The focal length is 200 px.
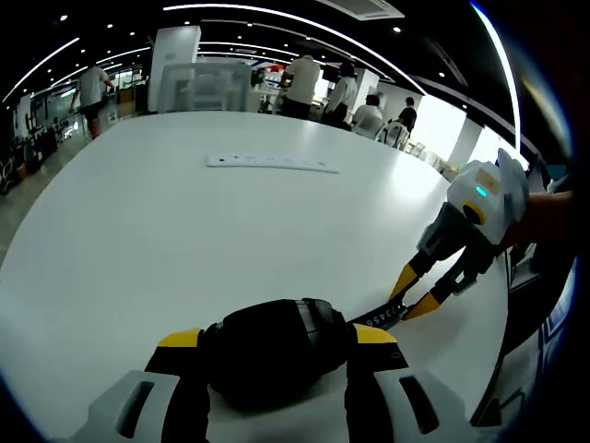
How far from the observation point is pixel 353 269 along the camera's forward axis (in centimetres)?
22.1

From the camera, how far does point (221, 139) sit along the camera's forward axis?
41.9cm

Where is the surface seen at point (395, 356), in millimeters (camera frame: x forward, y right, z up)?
(66, 51, -56)

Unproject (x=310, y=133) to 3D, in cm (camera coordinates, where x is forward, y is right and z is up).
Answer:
(63.1, 9.7, 35.4)

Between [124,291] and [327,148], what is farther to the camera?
[327,148]

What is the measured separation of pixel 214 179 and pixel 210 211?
0.265 ft

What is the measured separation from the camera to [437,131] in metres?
3.235

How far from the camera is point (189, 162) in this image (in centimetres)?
31.3

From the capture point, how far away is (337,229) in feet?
0.881

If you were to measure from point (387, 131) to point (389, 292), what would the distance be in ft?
10.943

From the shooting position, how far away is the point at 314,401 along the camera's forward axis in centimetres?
11.1

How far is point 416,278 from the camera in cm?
18.0

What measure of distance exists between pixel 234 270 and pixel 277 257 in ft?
0.160

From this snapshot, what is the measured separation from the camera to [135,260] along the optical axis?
0.526 feet

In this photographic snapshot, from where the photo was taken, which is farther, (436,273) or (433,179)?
(433,179)

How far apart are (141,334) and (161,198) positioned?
0.183m

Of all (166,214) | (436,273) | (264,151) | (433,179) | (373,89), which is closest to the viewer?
(166,214)
